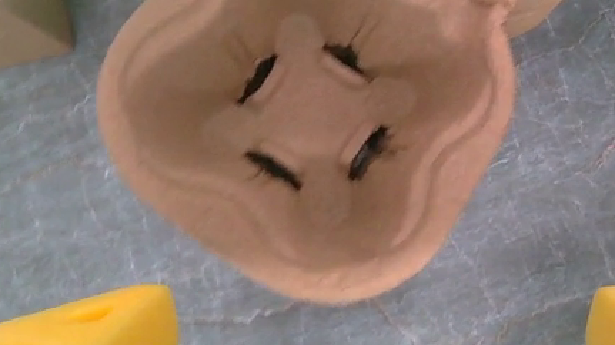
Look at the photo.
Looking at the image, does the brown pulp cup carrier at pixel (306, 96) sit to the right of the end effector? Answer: Nope.
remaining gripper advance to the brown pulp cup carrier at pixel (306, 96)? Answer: Something like 0.107 metres.
